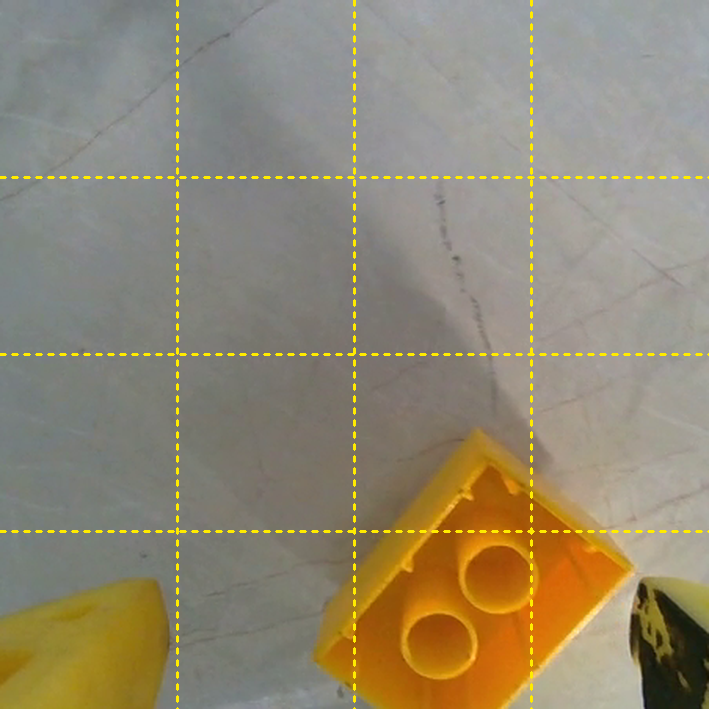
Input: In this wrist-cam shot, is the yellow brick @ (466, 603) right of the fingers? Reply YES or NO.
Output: YES
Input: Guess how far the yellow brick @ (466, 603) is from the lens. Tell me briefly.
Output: I'd estimate 11.0 centimetres.
